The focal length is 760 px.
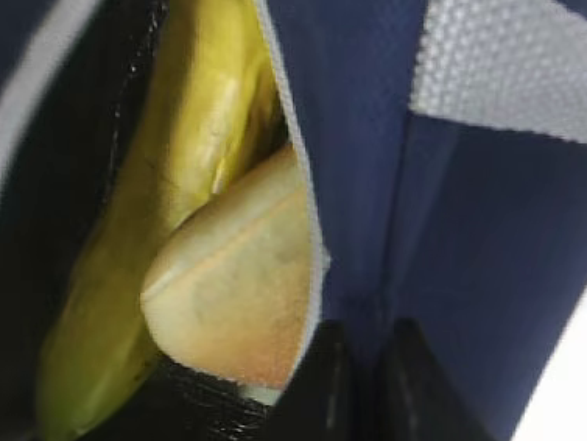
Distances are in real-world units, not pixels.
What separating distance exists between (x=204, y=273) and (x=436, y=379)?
0.11 metres

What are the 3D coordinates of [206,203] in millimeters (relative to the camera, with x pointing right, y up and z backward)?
(-23, 5, -209)

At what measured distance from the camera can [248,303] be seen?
0.19m

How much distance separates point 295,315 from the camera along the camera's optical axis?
0.19 metres

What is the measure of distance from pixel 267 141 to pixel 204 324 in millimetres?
54

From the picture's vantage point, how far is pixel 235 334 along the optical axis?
197 mm

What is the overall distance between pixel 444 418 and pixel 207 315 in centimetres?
11.8

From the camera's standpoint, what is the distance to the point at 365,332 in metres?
0.11

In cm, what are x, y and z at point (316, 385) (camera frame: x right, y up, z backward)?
(0.3, -2.1, -9.5)

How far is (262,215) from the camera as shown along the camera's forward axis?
19.2 centimetres

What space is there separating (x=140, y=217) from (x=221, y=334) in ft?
0.15

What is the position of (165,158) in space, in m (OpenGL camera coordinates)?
(-0.035, 0.017, -0.215)

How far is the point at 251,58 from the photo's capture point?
0.664 ft

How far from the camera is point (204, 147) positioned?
0.686ft

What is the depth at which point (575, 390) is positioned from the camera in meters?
0.27

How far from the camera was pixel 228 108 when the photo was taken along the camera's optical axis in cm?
20.6
